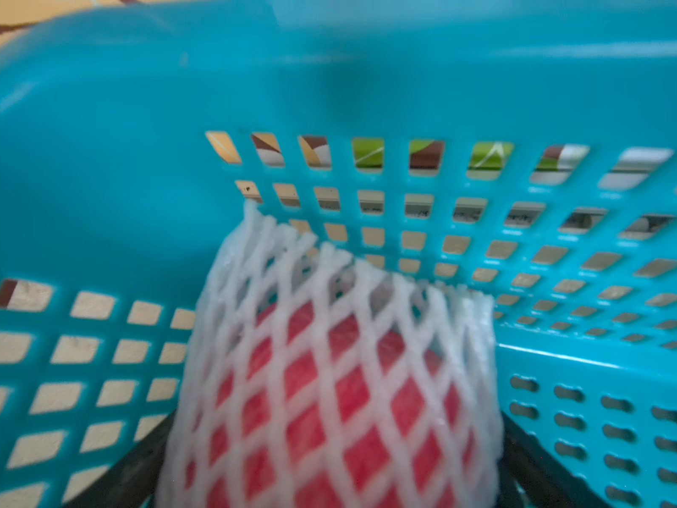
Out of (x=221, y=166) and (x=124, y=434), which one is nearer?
(x=221, y=166)

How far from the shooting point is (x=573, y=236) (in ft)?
0.209

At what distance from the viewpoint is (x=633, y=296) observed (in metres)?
0.079

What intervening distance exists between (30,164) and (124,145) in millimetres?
19

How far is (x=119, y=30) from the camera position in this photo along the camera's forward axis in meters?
0.050

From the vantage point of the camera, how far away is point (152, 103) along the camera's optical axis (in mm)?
54

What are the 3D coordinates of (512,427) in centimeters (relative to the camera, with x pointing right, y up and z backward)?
(4.7, -4.4, -7.8)

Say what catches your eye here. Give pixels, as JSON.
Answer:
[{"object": "red apple", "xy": [330, 396]}]

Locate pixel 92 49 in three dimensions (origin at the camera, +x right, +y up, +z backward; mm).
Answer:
(-44, 34, -50)

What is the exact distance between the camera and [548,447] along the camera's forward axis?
0.104 meters

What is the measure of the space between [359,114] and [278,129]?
1.6 centimetres

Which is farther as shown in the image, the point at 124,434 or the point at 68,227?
the point at 124,434

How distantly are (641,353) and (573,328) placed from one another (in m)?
0.026

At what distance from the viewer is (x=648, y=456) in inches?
3.88

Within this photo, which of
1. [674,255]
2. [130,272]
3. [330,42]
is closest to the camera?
[330,42]

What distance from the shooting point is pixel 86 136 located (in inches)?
2.38

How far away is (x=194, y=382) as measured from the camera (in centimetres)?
6.9

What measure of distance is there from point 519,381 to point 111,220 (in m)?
0.146
